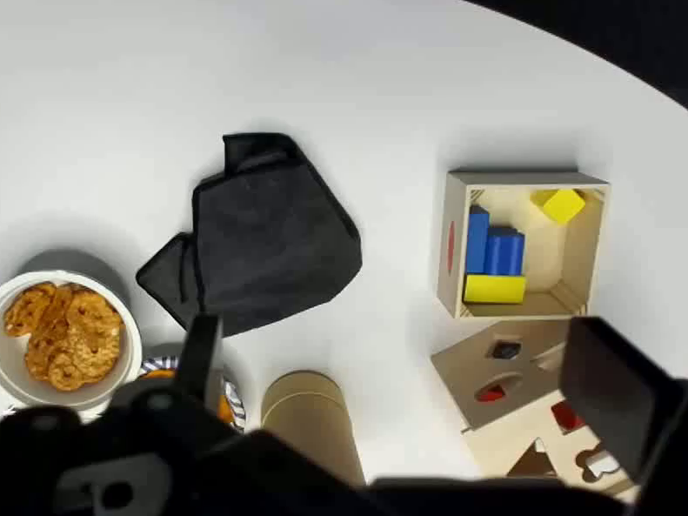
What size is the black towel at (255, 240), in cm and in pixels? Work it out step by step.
Real size: about 20.7 cm
Edge pixels: (177, 321), (319, 176)
Apparent size = sqrt((319 - 177)^2 + (321 - 176)^2) = 203 px
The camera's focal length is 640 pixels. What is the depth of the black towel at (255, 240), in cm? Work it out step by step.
Depth = focal length * real size / apparent size = 640 * 20.7 / 203 = 65.3 cm
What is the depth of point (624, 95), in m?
0.607
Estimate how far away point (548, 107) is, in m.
0.609
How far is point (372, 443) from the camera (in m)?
0.724
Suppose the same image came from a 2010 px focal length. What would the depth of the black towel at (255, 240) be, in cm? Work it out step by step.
Depth = focal length * real size / apparent size = 2010 * 20.7 / 203 = 205.0 cm
